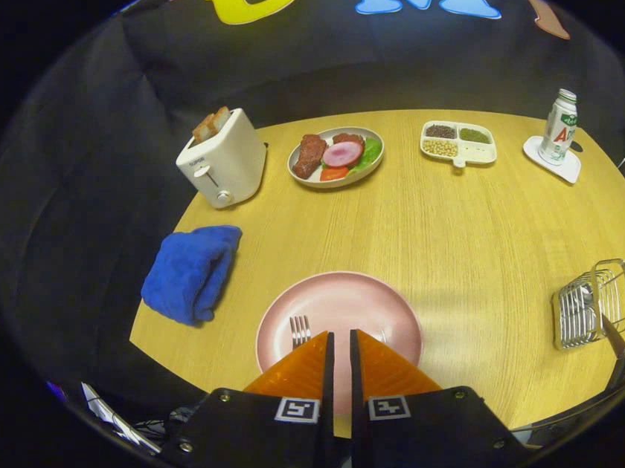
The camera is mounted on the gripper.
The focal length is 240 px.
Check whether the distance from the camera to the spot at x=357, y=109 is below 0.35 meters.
No.
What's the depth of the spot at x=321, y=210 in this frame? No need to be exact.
0.41 meters.
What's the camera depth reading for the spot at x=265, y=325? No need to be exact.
0.28 meters.
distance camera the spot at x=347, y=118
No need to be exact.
0.61 meters.
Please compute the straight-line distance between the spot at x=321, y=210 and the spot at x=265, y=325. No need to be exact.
0.23 meters.
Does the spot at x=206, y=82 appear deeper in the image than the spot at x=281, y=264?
Yes.
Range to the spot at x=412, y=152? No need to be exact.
0.44 meters.
